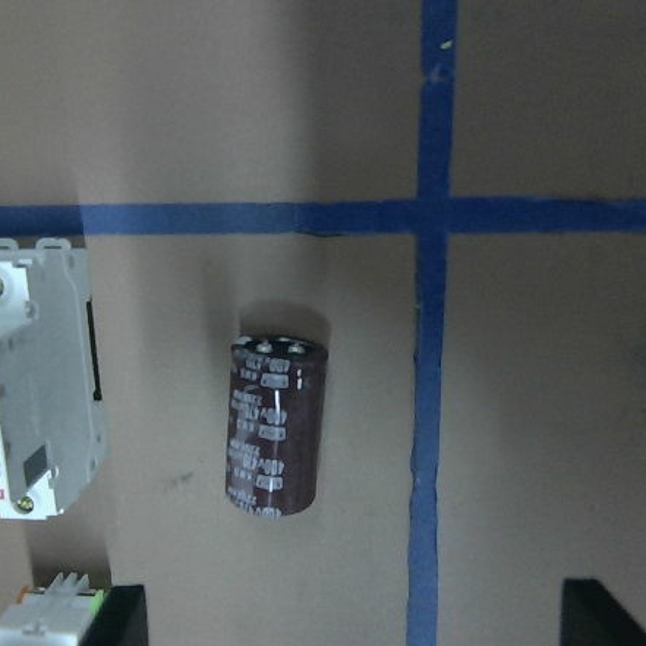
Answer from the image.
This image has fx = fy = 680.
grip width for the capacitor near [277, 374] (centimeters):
2.8
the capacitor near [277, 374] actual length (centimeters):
5.6
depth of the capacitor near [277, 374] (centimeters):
19.6
